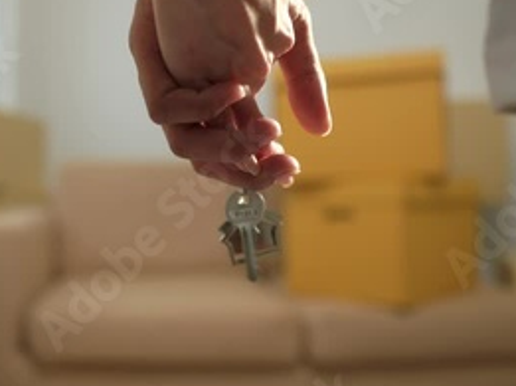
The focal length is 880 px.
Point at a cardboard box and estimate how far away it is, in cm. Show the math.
Pixel: (378, 240)
Edge pixels: (285, 248), (475, 232)
Apparent size = sqrt((475 - 285)^2 + (248 - 232)^2) = 191 px
Real size: about 47.4 cm
Depth = focal length * real size / apparent size = 880 * 47.4 / 191 = 218.4 cm
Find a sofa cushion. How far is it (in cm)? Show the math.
Pixel: (165, 323)
Edge pixels: (26, 323), (299, 327)
Apparent size = sqrt((299 - 26)^2 + (327 - 323)^2) = 273 px
Real size: about 65.8 cm
Depth = focal length * real size / apparent size = 880 * 65.8 / 273 = 212.1 cm
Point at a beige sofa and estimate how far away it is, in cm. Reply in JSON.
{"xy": [206, 325], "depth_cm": 211.5}
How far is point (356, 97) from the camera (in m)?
2.158
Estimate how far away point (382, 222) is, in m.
2.165
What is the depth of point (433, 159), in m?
2.208
